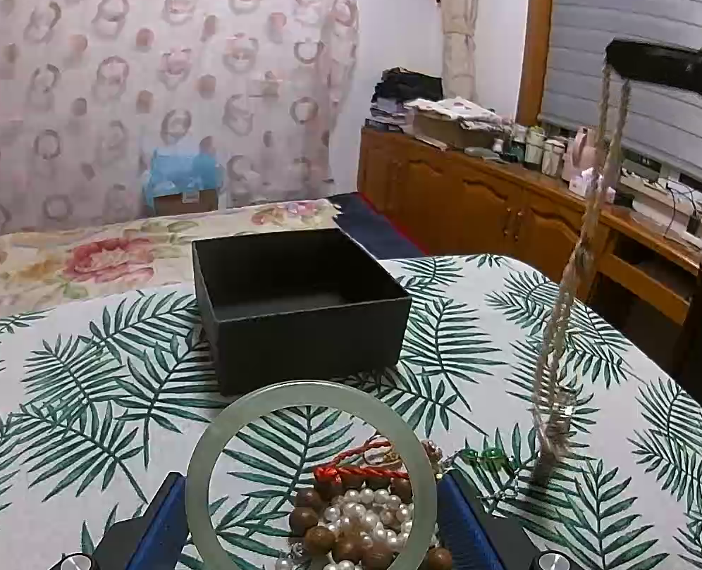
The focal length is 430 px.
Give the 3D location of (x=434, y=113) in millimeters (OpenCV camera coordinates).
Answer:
(368, -763, 1778)

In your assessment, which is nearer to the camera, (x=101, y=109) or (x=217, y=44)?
(x=101, y=109)

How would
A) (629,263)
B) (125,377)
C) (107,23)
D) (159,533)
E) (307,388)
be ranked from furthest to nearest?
(107,23)
(629,263)
(125,377)
(307,388)
(159,533)

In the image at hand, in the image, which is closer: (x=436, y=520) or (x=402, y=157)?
(x=436, y=520)

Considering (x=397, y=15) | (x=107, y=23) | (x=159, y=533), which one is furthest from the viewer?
(x=397, y=15)

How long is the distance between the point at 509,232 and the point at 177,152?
154.4 cm

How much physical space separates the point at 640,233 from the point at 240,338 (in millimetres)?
1284

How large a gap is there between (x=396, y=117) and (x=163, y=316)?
207.8 centimetres

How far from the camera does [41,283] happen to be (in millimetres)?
911

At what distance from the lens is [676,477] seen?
229mm

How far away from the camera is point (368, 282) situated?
12.99 inches

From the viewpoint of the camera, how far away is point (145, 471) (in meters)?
0.20

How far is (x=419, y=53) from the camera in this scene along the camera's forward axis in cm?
222.7

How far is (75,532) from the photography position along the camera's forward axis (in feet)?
0.50

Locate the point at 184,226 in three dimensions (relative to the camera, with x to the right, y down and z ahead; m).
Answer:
(-0.516, -0.198, 1.290)

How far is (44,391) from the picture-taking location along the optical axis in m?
0.23

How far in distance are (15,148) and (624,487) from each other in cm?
227.0

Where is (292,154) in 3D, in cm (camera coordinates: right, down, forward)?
(-29.3, -69.0, 219.1)

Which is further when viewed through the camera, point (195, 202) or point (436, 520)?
point (195, 202)

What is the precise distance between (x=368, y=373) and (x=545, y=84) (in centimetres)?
205.2

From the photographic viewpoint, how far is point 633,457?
0.24 m

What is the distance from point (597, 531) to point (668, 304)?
1.14m

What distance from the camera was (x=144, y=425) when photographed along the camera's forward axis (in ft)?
0.74
